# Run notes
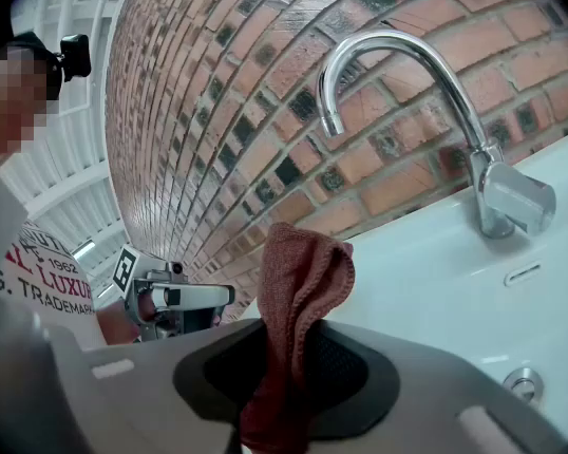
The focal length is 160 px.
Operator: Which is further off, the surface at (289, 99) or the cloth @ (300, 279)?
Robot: the surface at (289, 99)
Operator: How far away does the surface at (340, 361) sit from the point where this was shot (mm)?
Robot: 57 mm
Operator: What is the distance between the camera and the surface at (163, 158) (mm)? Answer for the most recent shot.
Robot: 490 mm
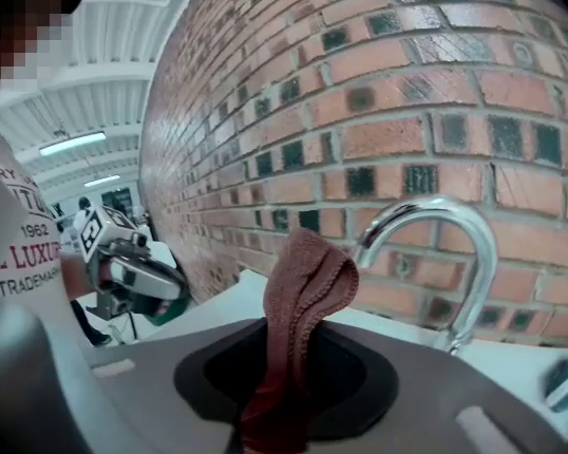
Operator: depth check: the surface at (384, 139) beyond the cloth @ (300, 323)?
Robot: yep
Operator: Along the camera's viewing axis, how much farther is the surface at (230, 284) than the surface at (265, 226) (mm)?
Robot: 272 mm
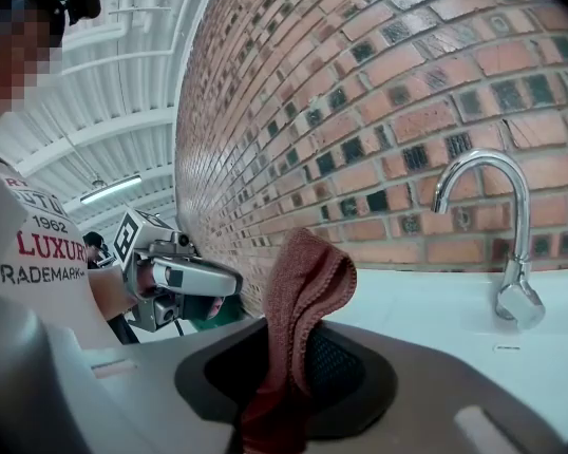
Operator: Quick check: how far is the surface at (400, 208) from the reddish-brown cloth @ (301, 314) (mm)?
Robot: 310 mm
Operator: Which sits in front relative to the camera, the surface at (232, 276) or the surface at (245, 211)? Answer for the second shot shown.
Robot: the surface at (245, 211)
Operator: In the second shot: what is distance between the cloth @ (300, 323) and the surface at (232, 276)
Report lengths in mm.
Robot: 590 mm
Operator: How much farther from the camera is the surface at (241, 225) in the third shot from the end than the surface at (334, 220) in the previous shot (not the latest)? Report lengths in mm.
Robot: 173 mm
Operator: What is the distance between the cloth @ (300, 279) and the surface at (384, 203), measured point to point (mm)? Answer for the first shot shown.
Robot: 216 mm
